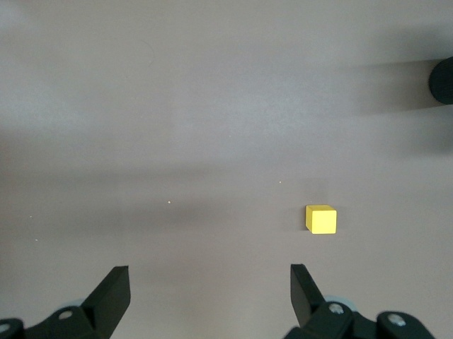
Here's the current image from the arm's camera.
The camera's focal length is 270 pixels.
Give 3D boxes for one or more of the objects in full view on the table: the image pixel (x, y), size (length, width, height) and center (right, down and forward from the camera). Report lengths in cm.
- yellow cube: [320, 219], [5.2, 4.8, 4.9], [19.7, 10.2, 58.1] cm

